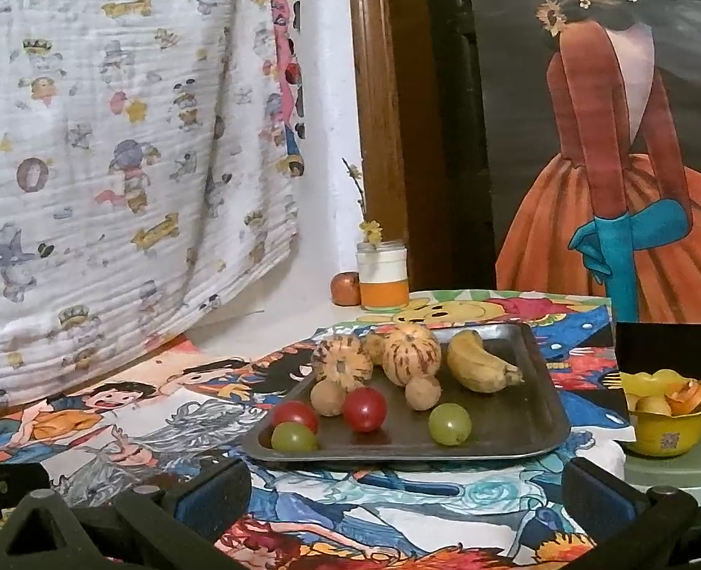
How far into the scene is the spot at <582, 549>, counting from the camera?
16.0 centimetres
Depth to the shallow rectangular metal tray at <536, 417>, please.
28.7 centimetres
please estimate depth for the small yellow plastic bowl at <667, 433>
59.8 centimetres
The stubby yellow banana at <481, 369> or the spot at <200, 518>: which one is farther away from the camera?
the stubby yellow banana at <481, 369>
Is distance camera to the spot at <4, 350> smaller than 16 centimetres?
no
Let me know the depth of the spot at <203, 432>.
33.6 centimetres
